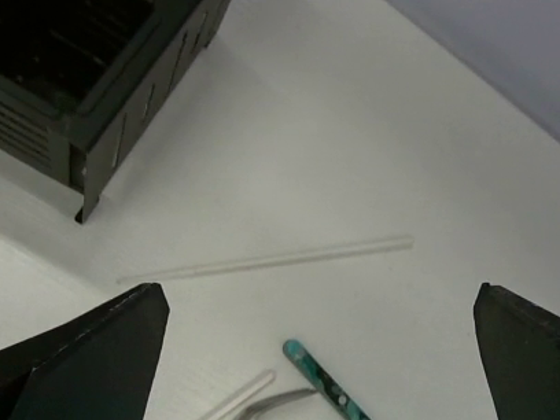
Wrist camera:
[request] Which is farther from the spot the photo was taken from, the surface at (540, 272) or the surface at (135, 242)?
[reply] surface at (540, 272)
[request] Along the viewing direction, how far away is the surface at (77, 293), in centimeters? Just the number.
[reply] 34.8
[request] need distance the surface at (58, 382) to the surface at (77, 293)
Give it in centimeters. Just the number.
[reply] 27.1
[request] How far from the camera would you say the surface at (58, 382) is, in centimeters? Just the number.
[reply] 9.3
